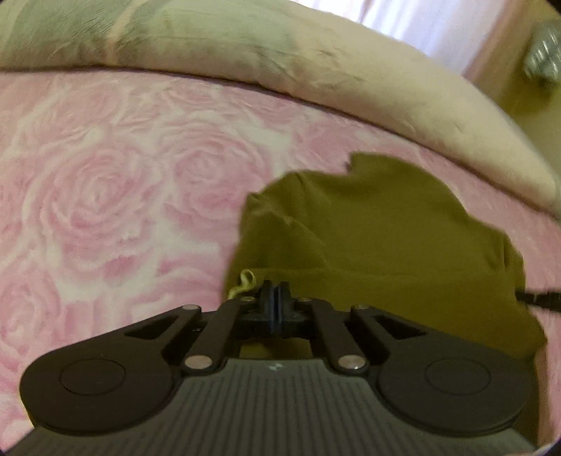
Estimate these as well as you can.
<question>Please report the distance between the lens and the cream duvet seen at [315, 70]. (Unit: millimetres)</question>
<answer>Measured from the camera, the cream duvet seen at [315, 70] is 306 mm away.</answer>
<question>I want to know how far pixel [280, 115] is from the camera. (Unit: millimetres)</question>
<answer>Pixel [280, 115] appears at a camera distance of 306 mm.</answer>
<question>Of pixel [254, 317] and pixel [400, 136], which has the smaller depth?</question>
<answer>Of pixel [254, 317] and pixel [400, 136], the lower depth value goes to pixel [254, 317].</answer>
<question>Which is closer to the camera if you compare pixel [362, 98] and pixel [178, 237]?</question>
<answer>Checking pixel [362, 98] against pixel [178, 237], the one with less depth is pixel [178, 237].</answer>
